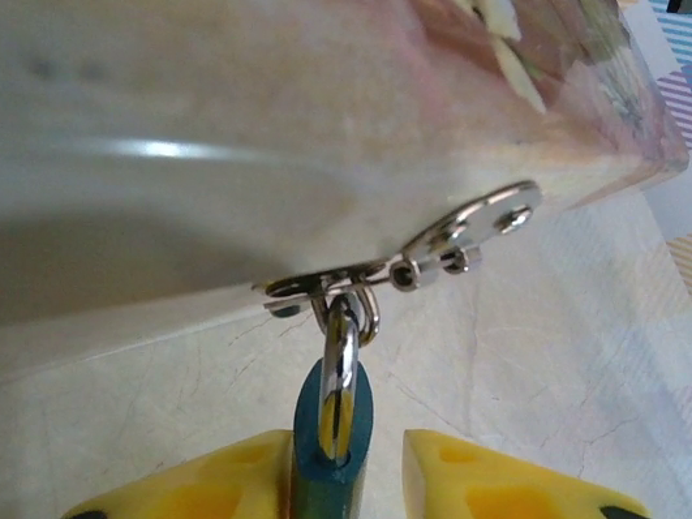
Give me the depth of the spot at x=408, y=487.
[A] 8.9 cm
[B] 5.2 cm
[C] 3.0 cm
[D] 1.8 cm
A
I want to know how far the spot at x=426, y=468 is from the camera.
[A] 7.3 cm
[B] 13.9 cm
A
What is the depth value of the spot at x=690, y=351?
[A] 45.5 cm
[B] 74.1 cm
A
